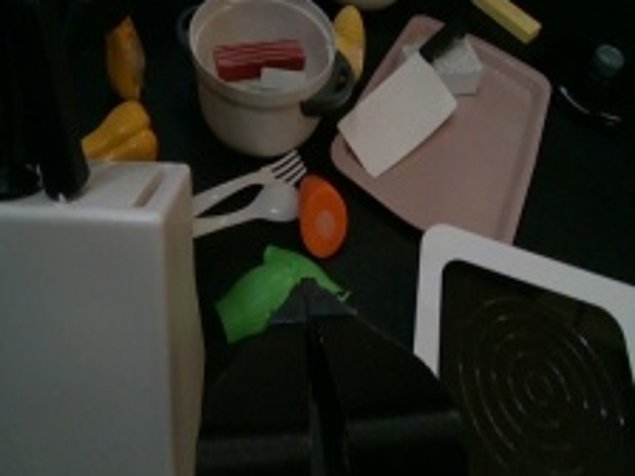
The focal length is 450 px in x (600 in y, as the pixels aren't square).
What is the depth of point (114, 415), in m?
0.148
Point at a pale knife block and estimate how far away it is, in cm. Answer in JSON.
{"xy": [86, 349], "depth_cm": 14.2}
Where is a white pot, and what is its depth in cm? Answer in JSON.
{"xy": [259, 123], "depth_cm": 30.0}
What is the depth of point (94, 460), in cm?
15.2
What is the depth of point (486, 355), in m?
0.236
